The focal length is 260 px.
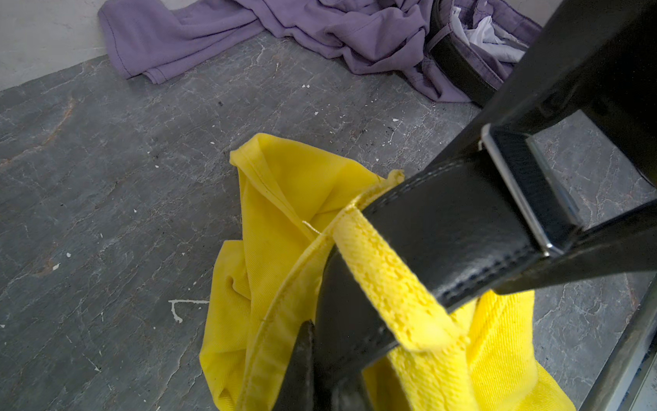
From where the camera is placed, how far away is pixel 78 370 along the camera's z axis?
243mm

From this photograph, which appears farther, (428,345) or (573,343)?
(573,343)

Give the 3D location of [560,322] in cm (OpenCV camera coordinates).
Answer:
(26.9, 12.6, 31.3)

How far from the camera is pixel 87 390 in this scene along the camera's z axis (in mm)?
239

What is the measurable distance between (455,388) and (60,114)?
19.61 inches

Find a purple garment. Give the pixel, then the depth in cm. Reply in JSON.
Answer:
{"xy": [274, 14], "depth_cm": 41.8}

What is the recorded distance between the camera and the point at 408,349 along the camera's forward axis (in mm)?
62

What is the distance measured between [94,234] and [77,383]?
0.439ft

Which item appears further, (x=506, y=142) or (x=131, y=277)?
(x=131, y=277)

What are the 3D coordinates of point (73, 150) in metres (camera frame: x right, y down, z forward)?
(-0.322, -0.065, 0.319)

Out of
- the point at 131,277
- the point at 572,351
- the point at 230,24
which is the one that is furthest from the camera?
the point at 230,24

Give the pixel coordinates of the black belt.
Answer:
(435,228)

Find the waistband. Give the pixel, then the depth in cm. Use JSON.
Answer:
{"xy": [274, 353], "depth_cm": 10.1}

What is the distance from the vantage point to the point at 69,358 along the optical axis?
0.245m

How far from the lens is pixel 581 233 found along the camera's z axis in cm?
8.1

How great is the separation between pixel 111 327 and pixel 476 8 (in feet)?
2.164

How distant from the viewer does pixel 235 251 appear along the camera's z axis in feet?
0.877

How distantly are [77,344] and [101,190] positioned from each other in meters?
0.155

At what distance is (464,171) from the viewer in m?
0.077

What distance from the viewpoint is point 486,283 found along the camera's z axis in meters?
0.066
